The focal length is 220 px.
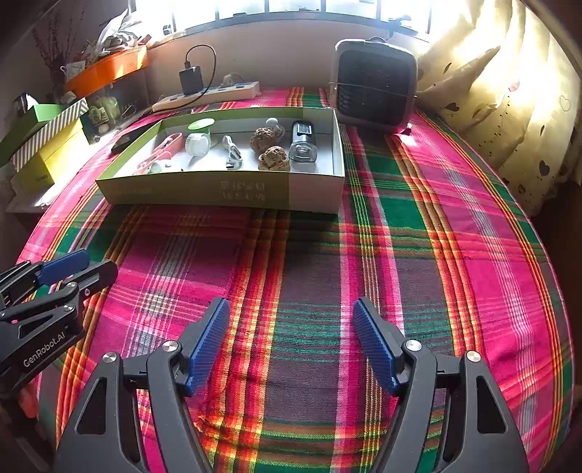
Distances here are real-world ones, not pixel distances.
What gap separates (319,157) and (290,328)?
0.563 ft

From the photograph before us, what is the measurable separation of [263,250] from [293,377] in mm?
84

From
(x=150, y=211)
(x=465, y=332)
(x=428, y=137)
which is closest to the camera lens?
(x=465, y=332)

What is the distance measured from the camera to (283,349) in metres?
0.110

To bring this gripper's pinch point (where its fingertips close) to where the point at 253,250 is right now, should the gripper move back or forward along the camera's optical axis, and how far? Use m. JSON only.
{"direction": "forward", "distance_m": 0.021}

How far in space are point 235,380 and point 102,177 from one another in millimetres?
231

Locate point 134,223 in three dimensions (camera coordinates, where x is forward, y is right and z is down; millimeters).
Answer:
(171, -143, -19)

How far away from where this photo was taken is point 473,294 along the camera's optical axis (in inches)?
4.75

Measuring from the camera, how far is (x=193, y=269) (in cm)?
14.2

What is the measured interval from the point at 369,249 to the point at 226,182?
0.113 metres

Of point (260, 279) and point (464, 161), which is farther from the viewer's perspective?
point (464, 161)

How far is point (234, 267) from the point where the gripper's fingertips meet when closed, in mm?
44

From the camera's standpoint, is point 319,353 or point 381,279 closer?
point 319,353

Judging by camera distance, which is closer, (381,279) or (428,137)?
(381,279)

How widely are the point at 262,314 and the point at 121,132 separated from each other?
0.541m

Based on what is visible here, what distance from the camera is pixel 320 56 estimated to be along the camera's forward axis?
408mm

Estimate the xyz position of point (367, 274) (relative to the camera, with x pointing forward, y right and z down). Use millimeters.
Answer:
(137, 50, 19)

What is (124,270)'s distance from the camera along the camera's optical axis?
0.459 feet

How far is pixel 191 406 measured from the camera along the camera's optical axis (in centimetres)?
8.7

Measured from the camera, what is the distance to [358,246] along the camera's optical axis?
0.150 metres

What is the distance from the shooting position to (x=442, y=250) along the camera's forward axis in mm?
146

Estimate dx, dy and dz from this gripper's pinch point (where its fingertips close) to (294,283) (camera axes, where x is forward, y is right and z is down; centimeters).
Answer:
(0.5, 0.2, -1.3)

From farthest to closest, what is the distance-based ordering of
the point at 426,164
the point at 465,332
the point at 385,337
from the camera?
the point at 426,164, the point at 465,332, the point at 385,337

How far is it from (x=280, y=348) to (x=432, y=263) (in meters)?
0.121

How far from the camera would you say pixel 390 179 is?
20.0 cm

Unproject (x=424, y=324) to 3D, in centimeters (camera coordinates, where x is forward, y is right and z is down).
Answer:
(11.3, 8.3, 4.9)

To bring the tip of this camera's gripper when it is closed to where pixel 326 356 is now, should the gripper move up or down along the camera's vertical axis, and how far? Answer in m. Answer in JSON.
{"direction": "down", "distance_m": 0.022}
